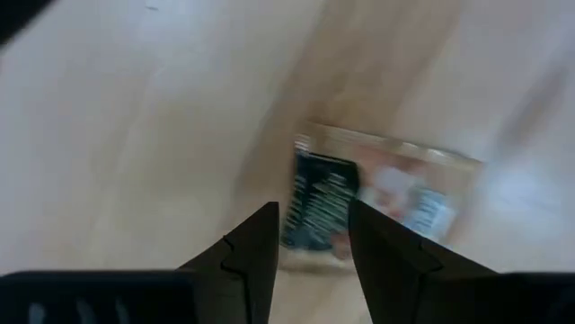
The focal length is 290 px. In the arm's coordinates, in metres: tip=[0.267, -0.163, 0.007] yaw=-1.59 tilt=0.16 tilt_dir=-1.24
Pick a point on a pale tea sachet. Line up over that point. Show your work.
Pale tea sachet: at (374, 197)
Spot straight below the gripper: (309, 201)
Error right in the picture ≈ 0.029 m
Error up in the picture ≈ 0.000 m
Picture right, in the arm's axes = (cos(yaw), sin(yaw)) = (cos(-1.59), sin(-1.59)) = (-0.019, -1.000)
Picture up, in the arm's axes = (-sin(yaw), cos(yaw)) = (1.000, -0.019)
Move = error right * picture right + error up * picture up = 0.029 * (-0.019, -1.000) + 0.000 * (1.000, -0.019) = (-0.001, -0.029) m
Target = tip + move = (0.267, -0.163) + (-0.001, -0.029) = (0.266, -0.192) m
Distance to move = sqrt((-0.001)^2 + (-0.029)^2) = 0.029 m
Lined up before moving (within 0.02 m)? 0.029 >= 0.02, so no
